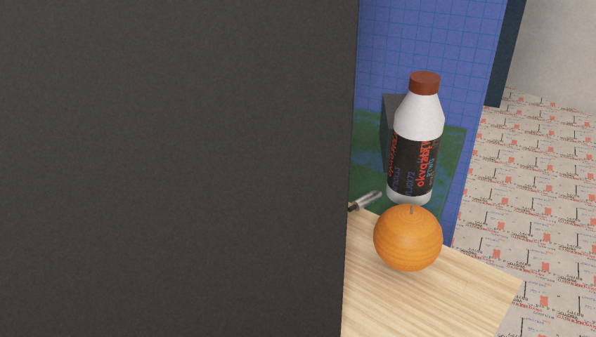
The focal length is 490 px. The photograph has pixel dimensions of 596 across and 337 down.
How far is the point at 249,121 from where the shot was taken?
0.777ft

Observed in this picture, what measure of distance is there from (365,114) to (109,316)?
1.710 feet

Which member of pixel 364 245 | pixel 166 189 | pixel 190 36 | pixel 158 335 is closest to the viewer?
pixel 190 36

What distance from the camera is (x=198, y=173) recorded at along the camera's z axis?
24.1 cm

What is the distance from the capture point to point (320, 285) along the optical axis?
327mm

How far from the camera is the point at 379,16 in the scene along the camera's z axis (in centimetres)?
80.3

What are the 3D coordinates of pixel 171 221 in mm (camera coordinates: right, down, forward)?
(-65, 27, 251)

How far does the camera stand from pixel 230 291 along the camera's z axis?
0.296 m

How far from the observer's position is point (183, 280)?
0.906 feet

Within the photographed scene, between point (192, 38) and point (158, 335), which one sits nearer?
point (192, 38)

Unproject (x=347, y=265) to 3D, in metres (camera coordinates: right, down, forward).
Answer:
(0.048, 0.095, 0.476)

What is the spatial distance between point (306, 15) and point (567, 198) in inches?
77.73

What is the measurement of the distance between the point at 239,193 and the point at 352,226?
283 millimetres

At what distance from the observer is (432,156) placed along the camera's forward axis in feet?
1.680

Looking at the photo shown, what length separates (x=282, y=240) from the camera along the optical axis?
290 mm

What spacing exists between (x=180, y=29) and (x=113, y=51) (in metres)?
0.028

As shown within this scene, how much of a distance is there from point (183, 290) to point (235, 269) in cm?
3.2

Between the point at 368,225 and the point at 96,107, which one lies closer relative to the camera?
the point at 96,107

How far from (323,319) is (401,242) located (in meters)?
0.119

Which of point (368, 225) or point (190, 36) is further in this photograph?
point (368, 225)

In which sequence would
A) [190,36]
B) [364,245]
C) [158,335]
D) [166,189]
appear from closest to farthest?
[190,36] < [166,189] < [158,335] < [364,245]

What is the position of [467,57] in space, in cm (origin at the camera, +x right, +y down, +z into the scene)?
(27.1, -17.9, 78.1)

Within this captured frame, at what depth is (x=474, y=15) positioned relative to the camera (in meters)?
0.742
